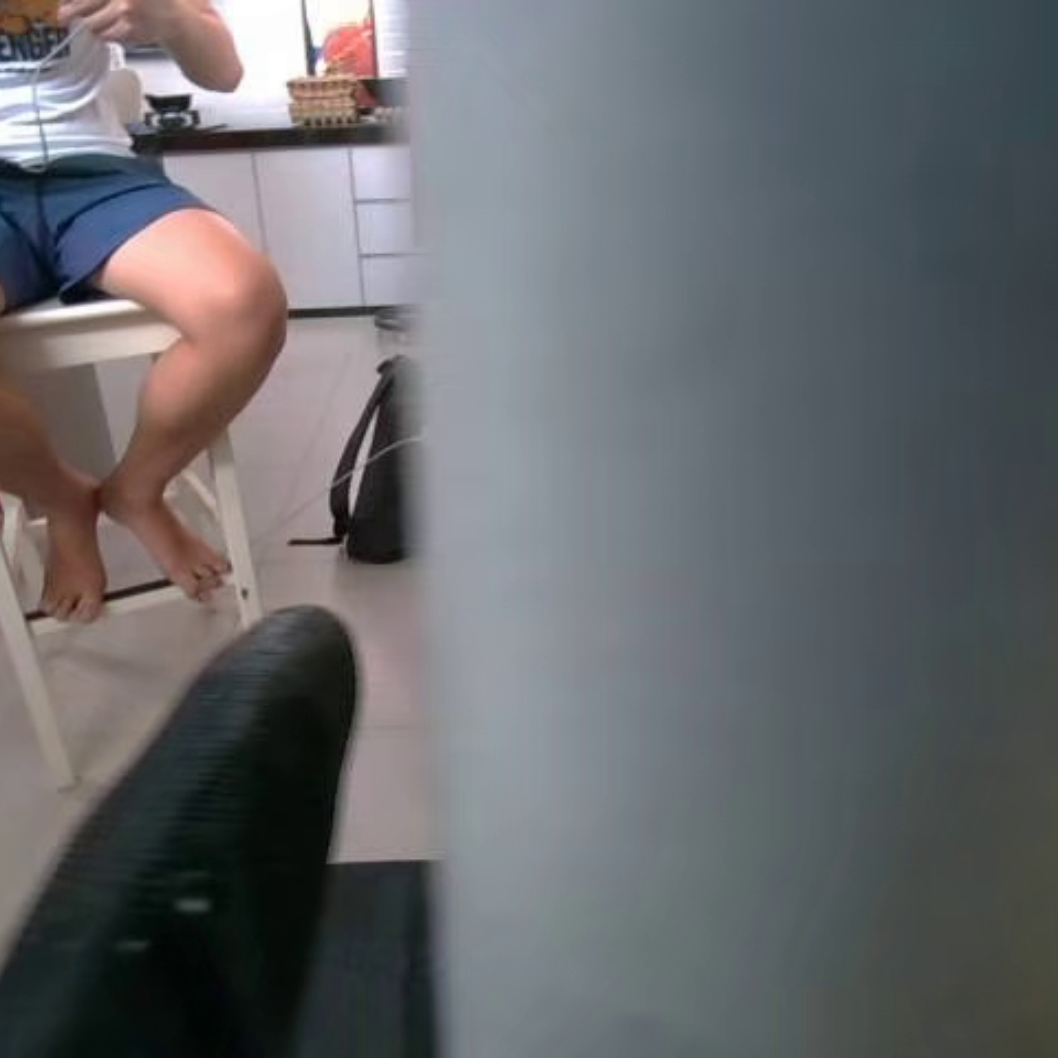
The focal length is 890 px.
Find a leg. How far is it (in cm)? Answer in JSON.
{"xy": [184, 265], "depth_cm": 100.1}
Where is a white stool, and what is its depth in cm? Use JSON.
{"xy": [51, 336], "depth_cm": 102.8}
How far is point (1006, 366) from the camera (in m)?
0.070
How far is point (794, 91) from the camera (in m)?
0.069
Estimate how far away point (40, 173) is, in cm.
103.0
